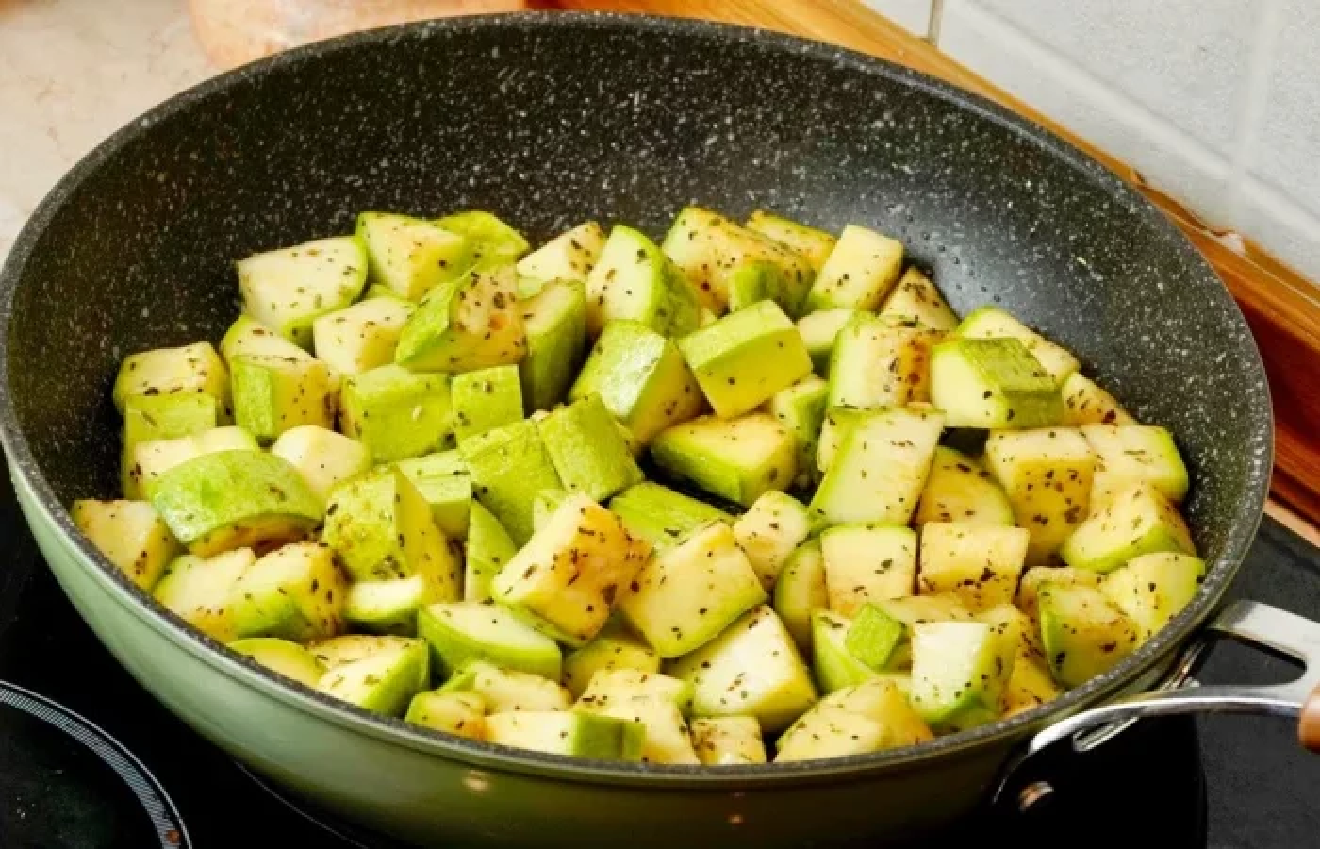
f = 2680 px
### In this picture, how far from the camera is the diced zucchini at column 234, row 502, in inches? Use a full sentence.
Seen from the camera, the diced zucchini at column 234, row 502 lies at a depth of 21.7 inches.

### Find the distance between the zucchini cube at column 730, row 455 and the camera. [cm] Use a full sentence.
From where the picture was taken, the zucchini cube at column 730, row 455 is about 58.7 centimetres away.

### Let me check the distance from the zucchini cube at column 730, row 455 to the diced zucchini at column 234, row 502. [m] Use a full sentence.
Taking depth into account, the zucchini cube at column 730, row 455 and the diced zucchini at column 234, row 502 are 0.109 metres apart.

